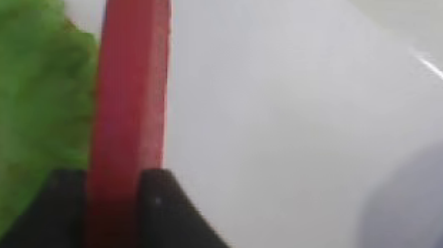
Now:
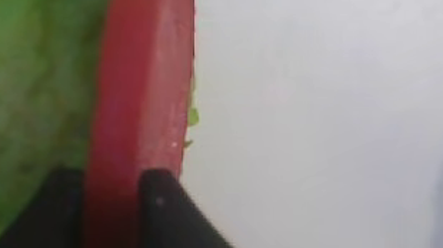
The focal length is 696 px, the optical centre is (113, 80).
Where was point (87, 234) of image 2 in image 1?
on the gripper
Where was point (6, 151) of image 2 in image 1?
out of view
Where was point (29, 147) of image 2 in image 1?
out of view
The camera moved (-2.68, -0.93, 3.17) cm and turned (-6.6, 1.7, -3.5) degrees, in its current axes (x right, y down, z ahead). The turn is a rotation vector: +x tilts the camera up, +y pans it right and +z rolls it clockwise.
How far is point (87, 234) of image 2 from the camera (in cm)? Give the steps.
In image 1: it moves with the camera, so can't triangulate
Depth ~ 10.7 cm
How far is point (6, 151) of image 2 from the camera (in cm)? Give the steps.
In image 1: out of view, so can't triangulate
Depth ~ 17.9 cm
